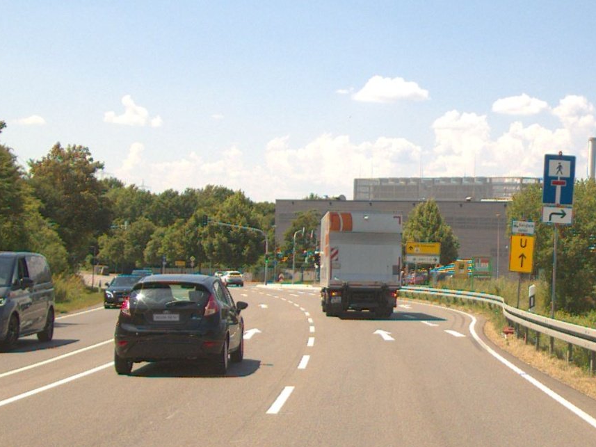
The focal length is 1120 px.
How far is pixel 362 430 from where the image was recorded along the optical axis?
437 inches

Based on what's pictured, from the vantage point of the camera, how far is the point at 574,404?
13029mm

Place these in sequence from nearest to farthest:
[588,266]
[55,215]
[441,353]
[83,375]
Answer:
1. [83,375]
2. [441,353]
3. [588,266]
4. [55,215]

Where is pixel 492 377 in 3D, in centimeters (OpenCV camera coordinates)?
(292, 222, 1670)

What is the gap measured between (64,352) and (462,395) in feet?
34.5

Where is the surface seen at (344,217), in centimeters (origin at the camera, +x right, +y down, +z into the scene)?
(159, -19, 3818)

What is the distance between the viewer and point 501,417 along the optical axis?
39.5 feet

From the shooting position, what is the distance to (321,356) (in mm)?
21264

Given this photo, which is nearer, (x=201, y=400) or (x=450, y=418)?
(x=450, y=418)

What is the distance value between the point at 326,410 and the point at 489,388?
3198 mm

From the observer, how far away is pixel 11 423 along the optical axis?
1177 cm

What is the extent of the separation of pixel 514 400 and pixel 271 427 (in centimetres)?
376

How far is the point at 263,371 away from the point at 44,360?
4.55 m

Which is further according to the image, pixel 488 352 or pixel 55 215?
pixel 55 215

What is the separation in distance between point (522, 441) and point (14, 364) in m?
11.2

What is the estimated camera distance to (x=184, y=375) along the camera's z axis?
17282mm

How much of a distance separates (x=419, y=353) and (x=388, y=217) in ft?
54.0

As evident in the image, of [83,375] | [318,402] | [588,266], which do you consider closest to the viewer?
[318,402]

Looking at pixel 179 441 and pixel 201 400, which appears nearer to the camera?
pixel 179 441

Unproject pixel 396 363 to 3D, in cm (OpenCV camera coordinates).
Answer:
(168, 230, 1920)

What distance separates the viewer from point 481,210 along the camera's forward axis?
28.0m

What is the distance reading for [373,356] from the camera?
21.0 meters

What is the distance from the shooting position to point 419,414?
12.2 meters
